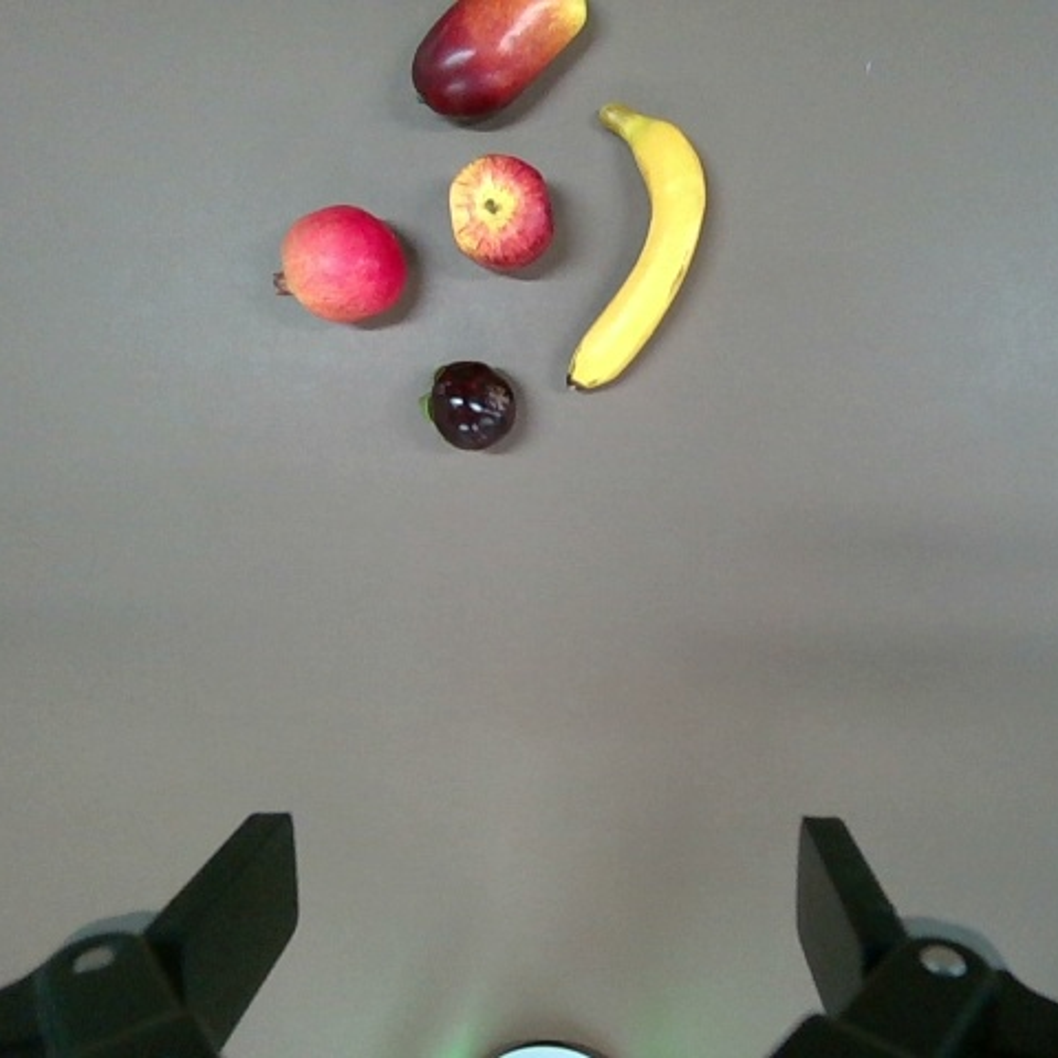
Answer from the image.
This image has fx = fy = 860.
Question: For a robot that picked up the dark fruit at pixel 472,397, which way would it carry it to reach the banana, left or right in the frame?
Answer: right

Question: In the picture, would the banana be moved right or left to get to the apple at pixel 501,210?
Answer: left

Question: If the fingers spread to 40 mm, is the apple narrow enough for them? (Y/N)
Answer: N

Question: width of the dark fruit at pixel 472,397 more than 88 mm? (Y/N)
Answer: N

Question: To get the mango-like fruit at pixel 488,49 to the dark fruit at pixel 472,397, which way does it have to go in the frame: down or up?
Answer: down

Question: Toward which side of the frame must the banana be moved to get to the mango-like fruit at pixel 488,49? Say left or right.
Answer: left

Question: Relative to the photo, should the apple be pushed down or up so it arrives at the dark fruit at pixel 472,397?
Answer: down

